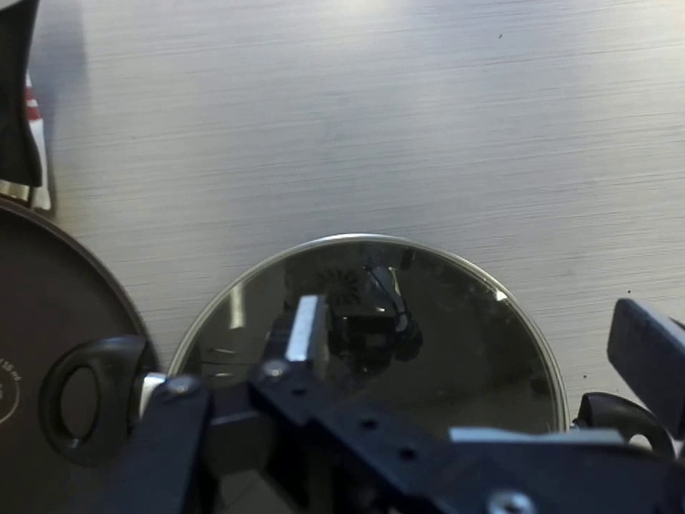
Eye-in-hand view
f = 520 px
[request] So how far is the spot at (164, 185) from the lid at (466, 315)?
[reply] 10.5in
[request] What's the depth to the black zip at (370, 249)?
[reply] I can't find the black zip in this picture.
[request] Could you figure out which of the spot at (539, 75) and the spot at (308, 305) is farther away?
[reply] The spot at (539, 75)
